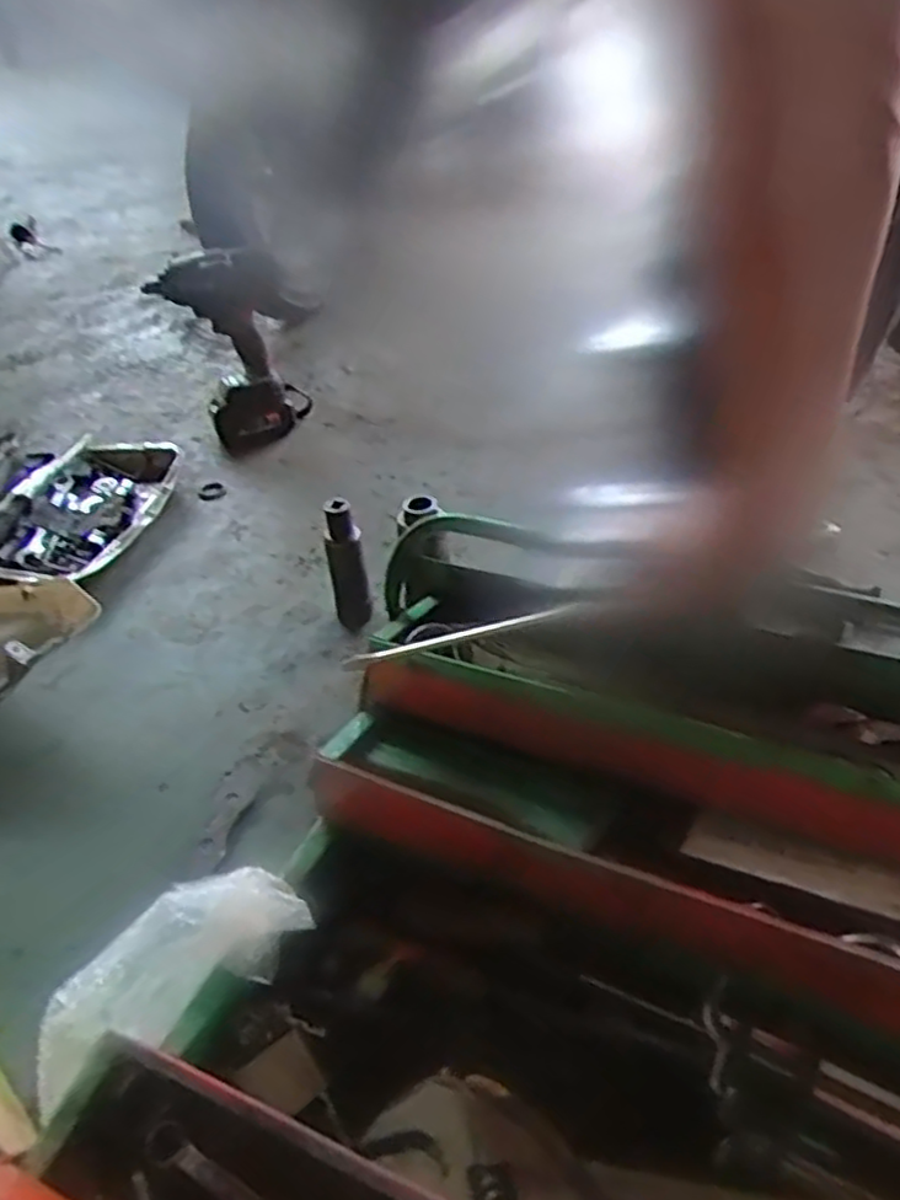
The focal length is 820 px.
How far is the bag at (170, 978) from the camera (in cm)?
47.4
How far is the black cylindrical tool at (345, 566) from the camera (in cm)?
84.1
